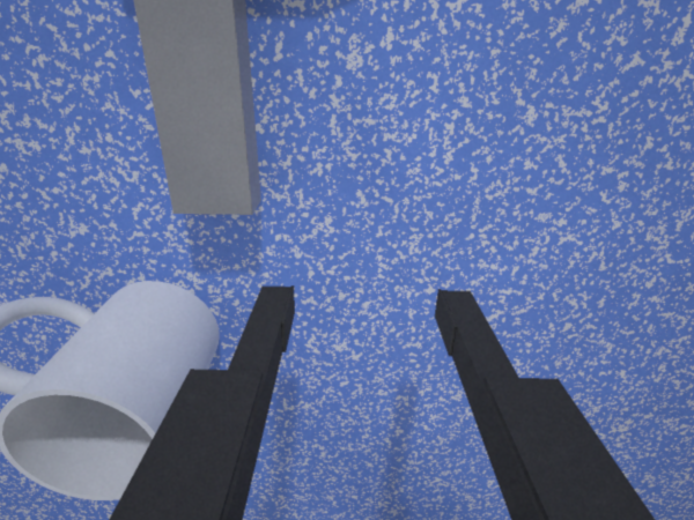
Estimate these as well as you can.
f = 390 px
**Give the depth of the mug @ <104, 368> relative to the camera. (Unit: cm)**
17

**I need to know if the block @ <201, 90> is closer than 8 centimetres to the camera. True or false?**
False

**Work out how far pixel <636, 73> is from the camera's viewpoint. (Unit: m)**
0.19

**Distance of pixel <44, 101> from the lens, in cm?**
19

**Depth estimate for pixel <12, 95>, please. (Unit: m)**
0.19

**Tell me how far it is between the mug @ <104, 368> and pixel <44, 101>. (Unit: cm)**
13

